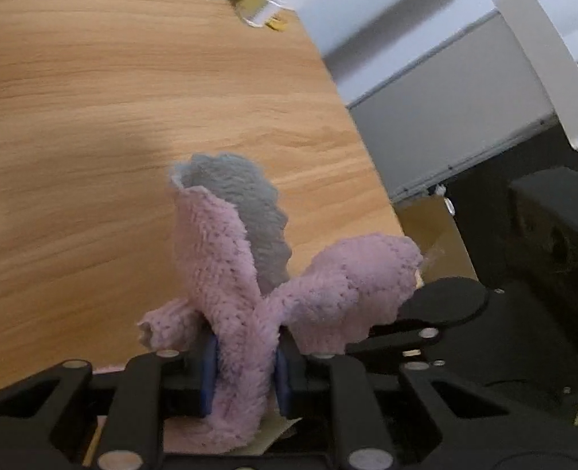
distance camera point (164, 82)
Approximately 323 mm

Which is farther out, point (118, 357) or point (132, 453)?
Point (118, 357)

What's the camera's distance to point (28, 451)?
Approximately 54 mm

